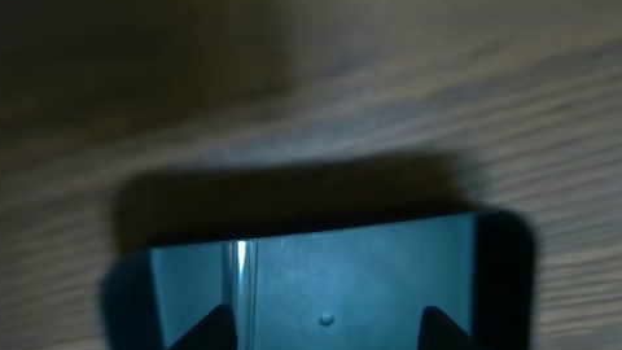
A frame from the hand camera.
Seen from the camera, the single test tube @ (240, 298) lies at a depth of 21 centimeters.
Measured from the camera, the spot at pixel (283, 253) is 21 centimeters away.
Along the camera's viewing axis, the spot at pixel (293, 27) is 19 centimeters out.
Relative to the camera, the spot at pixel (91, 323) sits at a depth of 20 centimeters.
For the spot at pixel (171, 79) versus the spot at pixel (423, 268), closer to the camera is the spot at pixel (171, 79).
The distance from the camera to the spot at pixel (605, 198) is 23 centimeters.
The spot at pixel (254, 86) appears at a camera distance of 19 centimeters.
